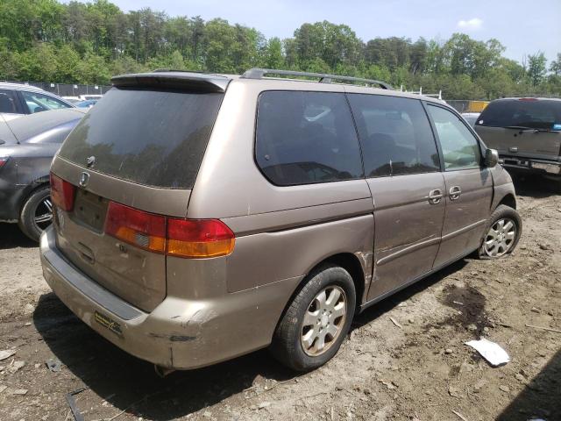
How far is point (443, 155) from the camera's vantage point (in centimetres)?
381

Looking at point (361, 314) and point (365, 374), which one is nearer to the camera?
point (365, 374)

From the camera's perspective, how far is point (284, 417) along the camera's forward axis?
2.47 metres

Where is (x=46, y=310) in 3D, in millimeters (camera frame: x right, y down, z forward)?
(-1841, 788, 3453)

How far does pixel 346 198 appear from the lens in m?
2.75

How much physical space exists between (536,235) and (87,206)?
5915mm

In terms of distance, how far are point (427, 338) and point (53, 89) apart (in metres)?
53.9

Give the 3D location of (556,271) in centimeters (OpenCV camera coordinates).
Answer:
(304, 67, 486)

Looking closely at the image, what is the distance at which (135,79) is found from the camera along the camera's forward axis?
2.74m

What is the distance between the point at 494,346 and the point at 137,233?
274 centimetres

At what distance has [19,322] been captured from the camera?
3.27 m

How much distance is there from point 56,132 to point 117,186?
3292 mm

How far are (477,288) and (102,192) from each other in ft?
11.8

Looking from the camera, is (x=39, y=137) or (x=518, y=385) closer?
(x=518, y=385)

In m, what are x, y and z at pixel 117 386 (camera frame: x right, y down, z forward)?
(-0.97, 1.05, 2.63)

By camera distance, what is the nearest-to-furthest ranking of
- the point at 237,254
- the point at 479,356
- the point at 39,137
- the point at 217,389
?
the point at 237,254, the point at 217,389, the point at 479,356, the point at 39,137

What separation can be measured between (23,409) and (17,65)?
80825mm

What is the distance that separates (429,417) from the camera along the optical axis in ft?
8.46

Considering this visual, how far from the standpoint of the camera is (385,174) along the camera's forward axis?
3146 mm

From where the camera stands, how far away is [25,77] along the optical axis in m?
70.1

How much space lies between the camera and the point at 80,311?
257 centimetres

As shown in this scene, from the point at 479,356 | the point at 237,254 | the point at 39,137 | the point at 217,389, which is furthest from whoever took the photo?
the point at 39,137

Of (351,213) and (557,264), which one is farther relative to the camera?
(557,264)
